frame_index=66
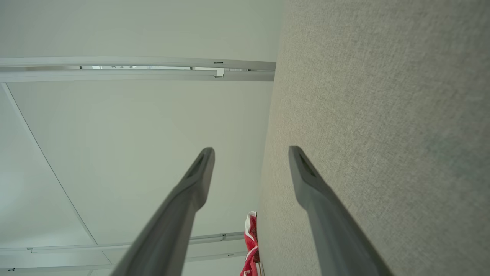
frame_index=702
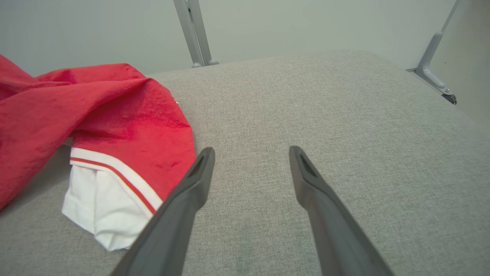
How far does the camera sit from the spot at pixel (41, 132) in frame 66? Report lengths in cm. 66.4 centimetres
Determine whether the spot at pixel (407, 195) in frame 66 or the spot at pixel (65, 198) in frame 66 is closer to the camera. The spot at pixel (407, 195) in frame 66
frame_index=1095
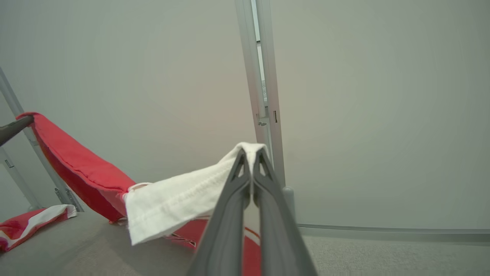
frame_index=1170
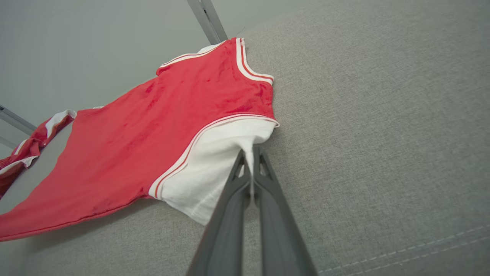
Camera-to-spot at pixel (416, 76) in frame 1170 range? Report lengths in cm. 17.8 centimetres
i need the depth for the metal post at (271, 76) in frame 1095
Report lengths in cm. 42.2 centimetres
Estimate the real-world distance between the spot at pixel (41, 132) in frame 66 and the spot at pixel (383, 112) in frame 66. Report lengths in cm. 100.7 centimetres
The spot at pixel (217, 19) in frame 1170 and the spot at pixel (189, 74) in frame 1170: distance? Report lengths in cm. 41.6 centimetres
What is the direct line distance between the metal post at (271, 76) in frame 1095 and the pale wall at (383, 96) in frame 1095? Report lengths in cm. 23.1 centimetres
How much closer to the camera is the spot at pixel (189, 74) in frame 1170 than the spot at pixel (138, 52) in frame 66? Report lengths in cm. 25.5 centimetres
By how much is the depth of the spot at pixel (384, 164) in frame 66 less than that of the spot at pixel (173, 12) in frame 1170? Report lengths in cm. 46.4 centimetres
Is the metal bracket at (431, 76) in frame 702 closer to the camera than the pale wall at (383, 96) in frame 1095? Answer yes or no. No
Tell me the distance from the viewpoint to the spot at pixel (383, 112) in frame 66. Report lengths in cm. 13.5 centimetres
